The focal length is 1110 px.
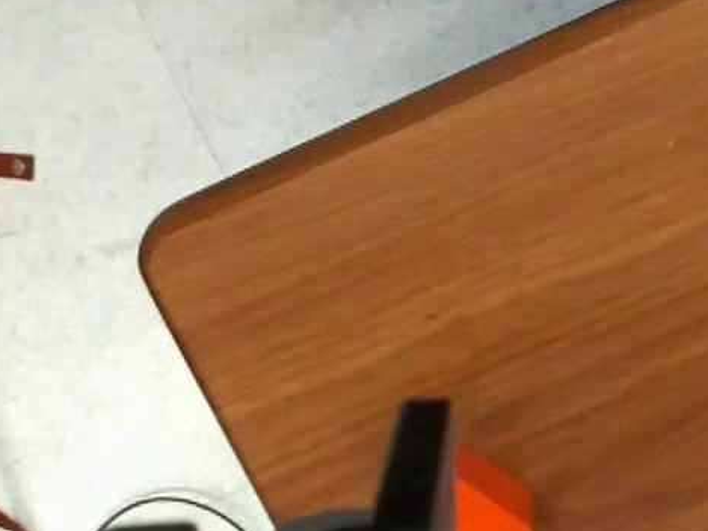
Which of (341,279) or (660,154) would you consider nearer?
(660,154)

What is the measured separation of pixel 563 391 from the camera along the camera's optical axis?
326 mm

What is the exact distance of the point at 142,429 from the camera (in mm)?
1160

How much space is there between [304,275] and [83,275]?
83.8cm

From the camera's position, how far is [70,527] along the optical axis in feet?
3.92

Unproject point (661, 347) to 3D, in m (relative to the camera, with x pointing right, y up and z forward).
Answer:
(0.091, -0.024, 0.318)

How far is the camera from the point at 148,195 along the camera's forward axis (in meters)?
1.11

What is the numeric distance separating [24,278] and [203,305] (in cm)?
85.0

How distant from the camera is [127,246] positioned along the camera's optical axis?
1.12 metres

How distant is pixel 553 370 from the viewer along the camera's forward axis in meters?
0.33

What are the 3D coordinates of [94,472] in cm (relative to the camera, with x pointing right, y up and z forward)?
(-25.5, -21.0, 117.8)

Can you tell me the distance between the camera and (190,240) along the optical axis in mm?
338

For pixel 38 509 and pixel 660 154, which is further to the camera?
pixel 38 509

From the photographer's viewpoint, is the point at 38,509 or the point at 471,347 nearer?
the point at 471,347

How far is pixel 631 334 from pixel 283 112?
2.567ft

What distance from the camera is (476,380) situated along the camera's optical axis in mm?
330

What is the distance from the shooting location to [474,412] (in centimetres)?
33.2

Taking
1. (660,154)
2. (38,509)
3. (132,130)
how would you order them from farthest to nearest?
(38,509), (132,130), (660,154)

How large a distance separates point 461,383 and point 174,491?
0.88m

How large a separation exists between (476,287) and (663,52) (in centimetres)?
8.6

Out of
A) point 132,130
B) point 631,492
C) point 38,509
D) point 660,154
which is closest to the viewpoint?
point 660,154

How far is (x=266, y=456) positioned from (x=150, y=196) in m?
0.79

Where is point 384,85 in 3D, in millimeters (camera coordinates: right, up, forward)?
(30, 167, 1049)
